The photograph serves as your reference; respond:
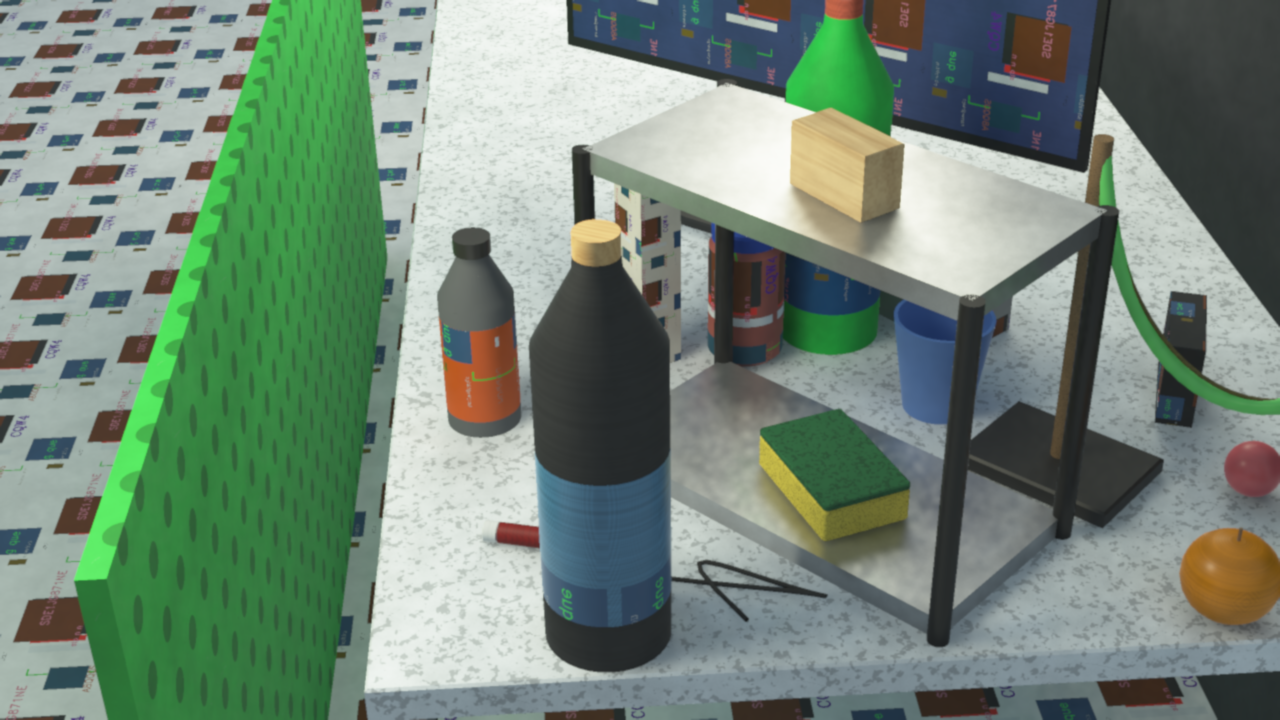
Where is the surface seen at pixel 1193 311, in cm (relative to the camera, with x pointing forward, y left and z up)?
(139.3, -45.3, 4.0)

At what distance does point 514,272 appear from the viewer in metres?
1.619

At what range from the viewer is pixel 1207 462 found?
1.340 metres

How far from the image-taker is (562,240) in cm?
167.3

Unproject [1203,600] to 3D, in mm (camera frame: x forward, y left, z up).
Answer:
(1155, -382, -163)

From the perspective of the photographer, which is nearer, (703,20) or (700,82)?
(703,20)

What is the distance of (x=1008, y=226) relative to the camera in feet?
3.633

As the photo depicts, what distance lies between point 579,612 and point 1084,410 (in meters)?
0.384

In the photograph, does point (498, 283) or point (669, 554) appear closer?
point (669, 554)

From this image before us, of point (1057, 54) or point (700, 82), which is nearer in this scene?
point (1057, 54)

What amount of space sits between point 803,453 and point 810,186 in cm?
22.4

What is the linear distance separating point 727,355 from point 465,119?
61.7 centimetres

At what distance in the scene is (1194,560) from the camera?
116.1cm

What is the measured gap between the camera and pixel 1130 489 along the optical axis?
1.288m

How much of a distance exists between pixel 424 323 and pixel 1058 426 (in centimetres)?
57.2

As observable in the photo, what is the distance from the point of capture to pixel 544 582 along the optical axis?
44.92 inches

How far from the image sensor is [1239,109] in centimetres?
181.0

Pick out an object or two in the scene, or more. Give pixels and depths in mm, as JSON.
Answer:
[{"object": "ball", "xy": [1253, 468], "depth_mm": 1275}]
